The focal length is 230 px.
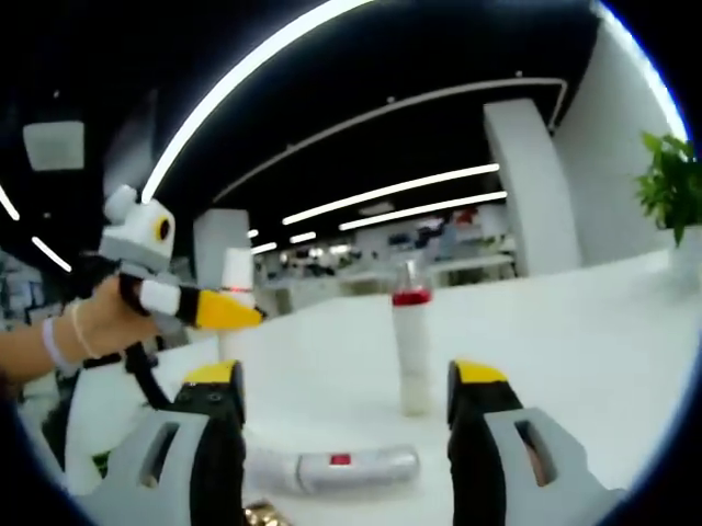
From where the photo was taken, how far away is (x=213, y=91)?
4.462ft

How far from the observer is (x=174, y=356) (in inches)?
16.93

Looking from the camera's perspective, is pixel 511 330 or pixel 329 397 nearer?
pixel 329 397

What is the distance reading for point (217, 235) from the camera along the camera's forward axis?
4245 millimetres

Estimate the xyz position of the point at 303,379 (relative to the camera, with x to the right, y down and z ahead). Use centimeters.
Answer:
(-7.0, 18.6, 32.6)

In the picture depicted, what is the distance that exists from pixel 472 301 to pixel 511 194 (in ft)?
7.842

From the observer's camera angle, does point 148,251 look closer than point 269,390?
Yes

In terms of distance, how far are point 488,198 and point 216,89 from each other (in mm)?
4700

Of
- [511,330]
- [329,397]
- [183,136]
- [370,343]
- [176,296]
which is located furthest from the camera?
[183,136]

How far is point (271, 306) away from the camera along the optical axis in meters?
3.577

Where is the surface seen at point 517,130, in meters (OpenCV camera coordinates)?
(1.982, -1.524, 1.852)

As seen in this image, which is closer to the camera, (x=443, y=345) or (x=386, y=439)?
(x=386, y=439)

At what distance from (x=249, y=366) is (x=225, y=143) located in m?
3.462

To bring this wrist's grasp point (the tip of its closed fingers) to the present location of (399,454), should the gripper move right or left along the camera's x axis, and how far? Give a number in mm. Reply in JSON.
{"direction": "right", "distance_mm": 25}

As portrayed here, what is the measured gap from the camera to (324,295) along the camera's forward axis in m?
2.904

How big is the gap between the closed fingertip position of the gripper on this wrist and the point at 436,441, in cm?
12.7

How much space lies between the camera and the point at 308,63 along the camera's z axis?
165.2cm

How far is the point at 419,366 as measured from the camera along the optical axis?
18.8 centimetres

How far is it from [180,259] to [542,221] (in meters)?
6.271

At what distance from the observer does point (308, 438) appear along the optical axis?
181mm

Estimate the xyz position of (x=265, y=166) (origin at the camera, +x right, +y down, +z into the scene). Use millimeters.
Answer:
(-1265, -1470, 3226)

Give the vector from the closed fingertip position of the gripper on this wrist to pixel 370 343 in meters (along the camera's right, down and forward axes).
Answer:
(0.035, 0.117, 0.333)

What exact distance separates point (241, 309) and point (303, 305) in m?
2.989

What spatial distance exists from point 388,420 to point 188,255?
5.423m

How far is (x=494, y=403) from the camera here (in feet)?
0.198

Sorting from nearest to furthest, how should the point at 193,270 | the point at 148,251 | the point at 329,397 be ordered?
the point at 148,251
the point at 329,397
the point at 193,270

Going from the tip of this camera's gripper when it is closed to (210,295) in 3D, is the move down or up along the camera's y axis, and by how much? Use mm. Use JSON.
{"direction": "up", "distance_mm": 30}
